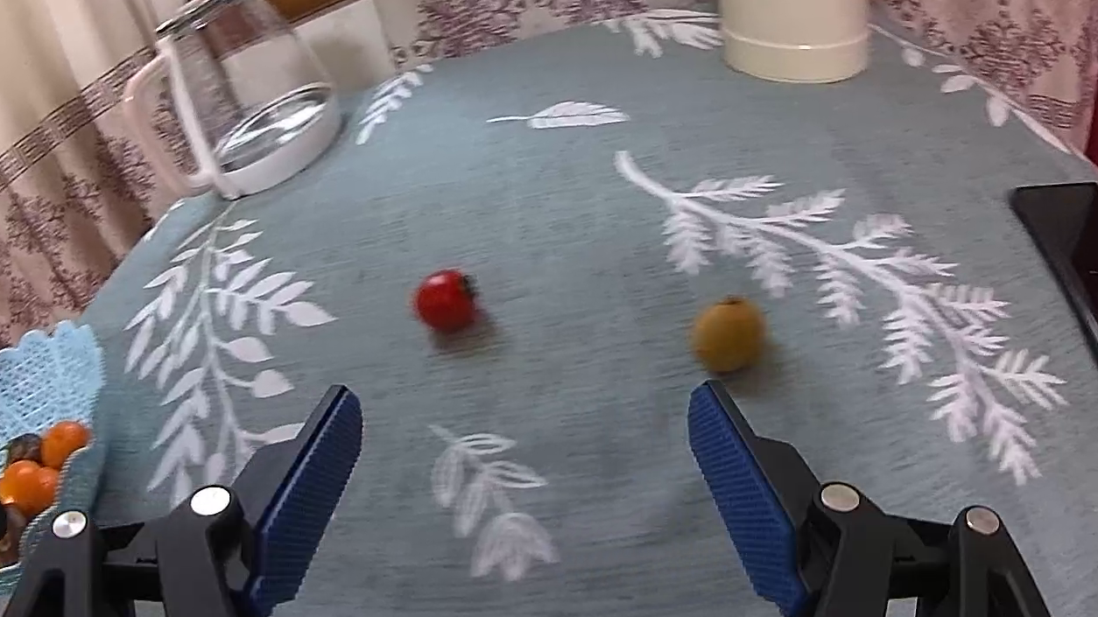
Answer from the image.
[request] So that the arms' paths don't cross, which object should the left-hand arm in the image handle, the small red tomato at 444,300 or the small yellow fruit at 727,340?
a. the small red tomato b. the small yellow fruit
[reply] a.
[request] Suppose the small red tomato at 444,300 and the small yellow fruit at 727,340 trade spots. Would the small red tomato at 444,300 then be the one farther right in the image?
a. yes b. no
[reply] a.
